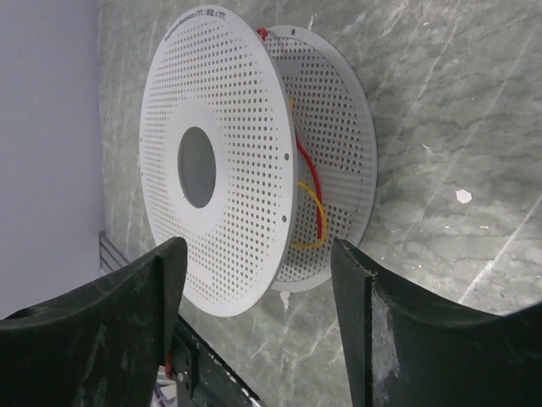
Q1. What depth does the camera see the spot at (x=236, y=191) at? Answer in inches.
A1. 8.3 in

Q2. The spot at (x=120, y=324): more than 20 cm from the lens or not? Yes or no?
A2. No

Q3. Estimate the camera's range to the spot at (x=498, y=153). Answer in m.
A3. 0.163 m

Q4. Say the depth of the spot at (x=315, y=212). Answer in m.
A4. 0.253 m

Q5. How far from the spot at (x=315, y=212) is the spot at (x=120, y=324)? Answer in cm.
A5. 18.3 cm

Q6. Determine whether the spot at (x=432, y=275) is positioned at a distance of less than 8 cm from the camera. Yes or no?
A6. No

